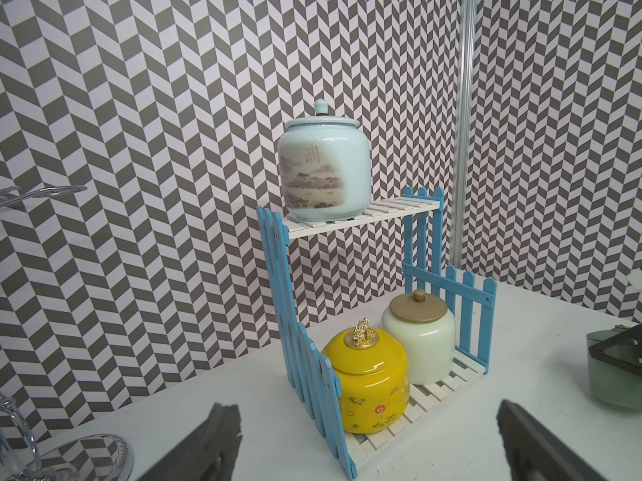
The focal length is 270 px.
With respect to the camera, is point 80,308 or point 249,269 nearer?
point 80,308

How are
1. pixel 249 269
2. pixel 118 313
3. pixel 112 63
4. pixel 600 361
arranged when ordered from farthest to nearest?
pixel 249 269
pixel 118 313
pixel 112 63
pixel 600 361

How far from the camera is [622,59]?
51.5 centimetres

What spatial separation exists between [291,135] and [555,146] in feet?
2.333

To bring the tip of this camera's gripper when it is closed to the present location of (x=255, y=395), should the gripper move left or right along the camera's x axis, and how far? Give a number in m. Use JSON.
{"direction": "left", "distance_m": 0.121}

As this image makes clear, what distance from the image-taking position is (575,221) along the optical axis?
24.31 inches

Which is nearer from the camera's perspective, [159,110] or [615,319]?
[159,110]

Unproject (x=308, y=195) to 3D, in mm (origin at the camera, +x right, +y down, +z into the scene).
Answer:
(-11, -51, 343)

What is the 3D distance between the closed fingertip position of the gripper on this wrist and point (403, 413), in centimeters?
33.1

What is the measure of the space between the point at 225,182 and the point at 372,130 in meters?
0.378

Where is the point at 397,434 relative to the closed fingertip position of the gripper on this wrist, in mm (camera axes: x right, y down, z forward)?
(93, 195, 255)

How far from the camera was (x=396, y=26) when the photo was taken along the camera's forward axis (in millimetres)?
666

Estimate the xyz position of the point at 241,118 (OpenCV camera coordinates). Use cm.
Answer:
(-13.9, -20.7, 53.3)

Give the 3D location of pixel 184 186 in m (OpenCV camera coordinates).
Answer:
(-0.230, -0.084, 0.507)

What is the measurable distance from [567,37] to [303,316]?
877mm

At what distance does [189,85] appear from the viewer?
1.605ft

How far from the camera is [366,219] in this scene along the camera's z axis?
1.281 feet

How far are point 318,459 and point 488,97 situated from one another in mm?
936

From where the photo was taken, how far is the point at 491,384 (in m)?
0.406

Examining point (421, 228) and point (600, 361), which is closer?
point (600, 361)

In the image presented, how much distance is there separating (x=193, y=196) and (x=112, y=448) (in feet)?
1.198

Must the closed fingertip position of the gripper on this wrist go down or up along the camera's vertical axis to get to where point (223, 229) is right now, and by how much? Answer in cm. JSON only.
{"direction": "up", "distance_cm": 7.2}

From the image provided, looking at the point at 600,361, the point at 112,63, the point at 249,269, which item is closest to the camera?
the point at 600,361

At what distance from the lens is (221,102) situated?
514 millimetres

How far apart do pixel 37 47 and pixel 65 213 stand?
0.196 metres

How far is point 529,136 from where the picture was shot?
687 mm

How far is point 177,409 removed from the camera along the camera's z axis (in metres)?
0.452
